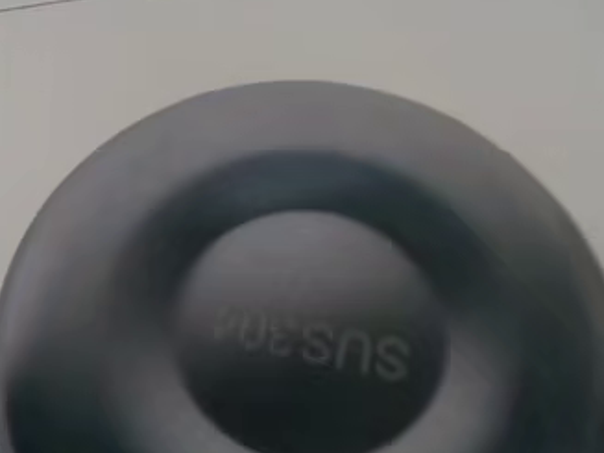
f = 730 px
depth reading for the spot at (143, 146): 0.069 meters
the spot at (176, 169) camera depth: 0.067 meters
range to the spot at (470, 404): 0.062 meters
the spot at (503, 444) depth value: 0.061 meters
